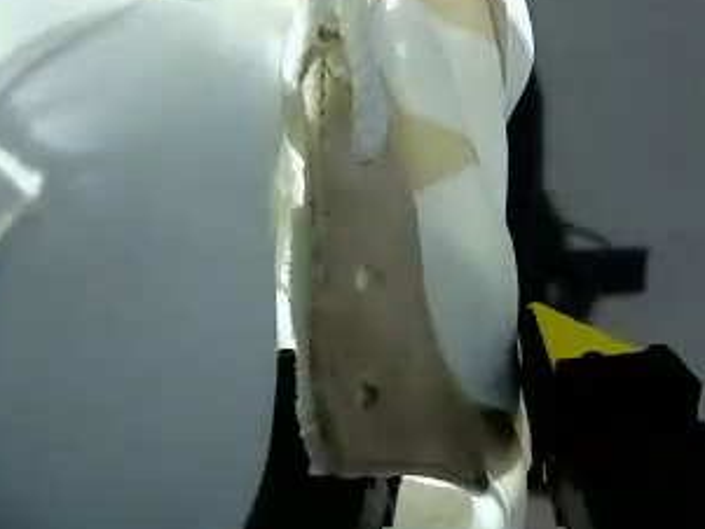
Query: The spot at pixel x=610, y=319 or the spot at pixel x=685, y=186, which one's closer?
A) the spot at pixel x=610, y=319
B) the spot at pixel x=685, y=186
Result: B
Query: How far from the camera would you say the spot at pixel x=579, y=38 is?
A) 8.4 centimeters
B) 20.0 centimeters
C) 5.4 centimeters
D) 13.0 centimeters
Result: D
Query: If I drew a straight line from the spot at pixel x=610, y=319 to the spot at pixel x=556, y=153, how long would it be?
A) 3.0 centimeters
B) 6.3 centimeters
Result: B
